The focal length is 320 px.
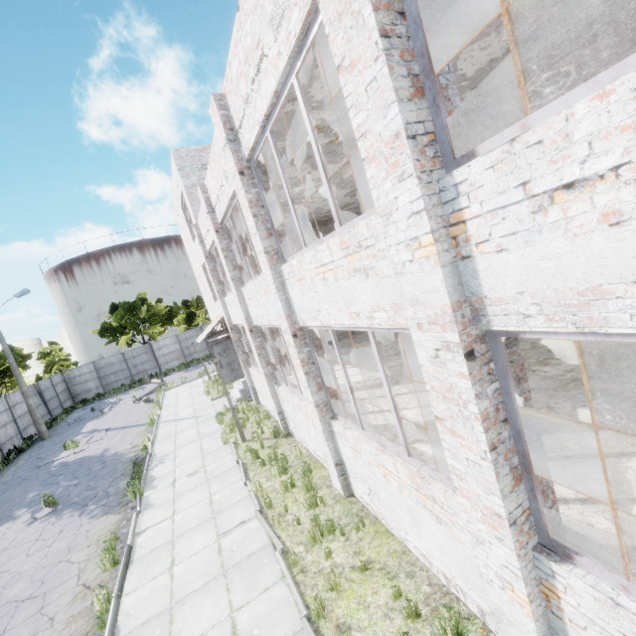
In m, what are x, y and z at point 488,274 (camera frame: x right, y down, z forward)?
(1.33, -0.34, 2.48)

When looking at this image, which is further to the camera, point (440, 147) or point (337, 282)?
point (337, 282)

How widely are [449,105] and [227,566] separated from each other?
8272 mm

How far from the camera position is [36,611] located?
680 cm

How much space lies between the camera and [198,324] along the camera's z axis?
43.8 metres

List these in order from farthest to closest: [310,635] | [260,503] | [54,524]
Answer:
[54,524]
[260,503]
[310,635]

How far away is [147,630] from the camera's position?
556cm

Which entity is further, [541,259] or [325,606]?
[325,606]

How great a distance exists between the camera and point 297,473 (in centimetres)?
880

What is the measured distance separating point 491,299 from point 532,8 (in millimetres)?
5596

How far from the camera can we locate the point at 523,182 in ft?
6.72

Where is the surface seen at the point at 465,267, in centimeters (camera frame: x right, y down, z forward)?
(123, -42, 264)

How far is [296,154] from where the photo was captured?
7.63m

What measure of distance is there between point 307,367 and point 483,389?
4.52 metres

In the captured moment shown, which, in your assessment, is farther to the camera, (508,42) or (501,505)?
(508,42)

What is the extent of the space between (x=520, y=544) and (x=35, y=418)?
29.0 meters

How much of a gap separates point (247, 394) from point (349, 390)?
39.4 feet

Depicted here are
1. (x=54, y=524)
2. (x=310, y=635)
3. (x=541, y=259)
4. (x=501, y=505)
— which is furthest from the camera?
(x=54, y=524)

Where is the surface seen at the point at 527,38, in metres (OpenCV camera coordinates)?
(3.77, -5.04, 5.73)

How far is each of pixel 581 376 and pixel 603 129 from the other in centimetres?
717

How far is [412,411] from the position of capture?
7684 mm

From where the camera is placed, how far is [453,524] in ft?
13.3

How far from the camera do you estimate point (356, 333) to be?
729 inches
